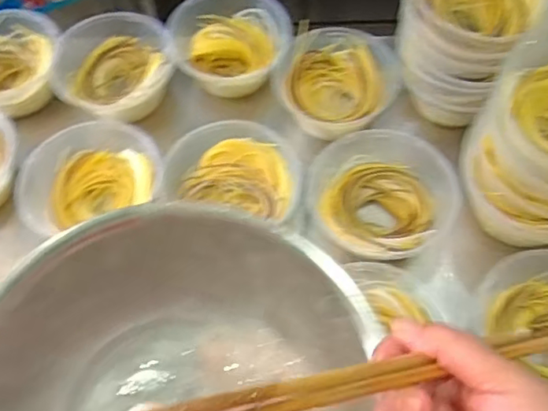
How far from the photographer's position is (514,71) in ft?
1.828

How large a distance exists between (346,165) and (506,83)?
0.211 meters

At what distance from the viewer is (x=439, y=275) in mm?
666

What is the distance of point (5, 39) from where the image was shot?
2.773ft

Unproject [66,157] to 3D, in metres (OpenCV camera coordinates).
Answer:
(-0.270, -0.063, 0.721)

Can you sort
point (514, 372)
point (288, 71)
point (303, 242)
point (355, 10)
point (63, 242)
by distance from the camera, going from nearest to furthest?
point (514, 372), point (63, 242), point (303, 242), point (288, 71), point (355, 10)

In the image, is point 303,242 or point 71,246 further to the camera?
point 303,242

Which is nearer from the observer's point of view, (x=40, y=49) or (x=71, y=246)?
(x=71, y=246)

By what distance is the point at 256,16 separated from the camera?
830 mm

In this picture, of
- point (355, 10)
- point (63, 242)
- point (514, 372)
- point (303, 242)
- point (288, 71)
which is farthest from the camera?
point (355, 10)

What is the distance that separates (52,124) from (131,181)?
191 mm

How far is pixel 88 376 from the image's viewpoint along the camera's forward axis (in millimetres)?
433

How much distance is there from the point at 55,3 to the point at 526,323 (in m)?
1.434

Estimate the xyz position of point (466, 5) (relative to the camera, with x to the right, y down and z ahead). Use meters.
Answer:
(0.226, -0.234, 0.649)

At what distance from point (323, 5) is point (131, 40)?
3.691ft

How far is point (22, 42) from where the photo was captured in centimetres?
84.7

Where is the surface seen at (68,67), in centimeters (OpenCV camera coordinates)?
(-29.6, -19.9, 79.9)

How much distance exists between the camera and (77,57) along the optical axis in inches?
31.71

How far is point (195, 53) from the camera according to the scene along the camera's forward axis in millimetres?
802

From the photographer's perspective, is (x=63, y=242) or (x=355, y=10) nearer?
(x=63, y=242)

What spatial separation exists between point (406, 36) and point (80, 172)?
452mm

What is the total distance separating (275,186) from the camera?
2.258 feet

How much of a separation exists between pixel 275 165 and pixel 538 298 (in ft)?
1.123
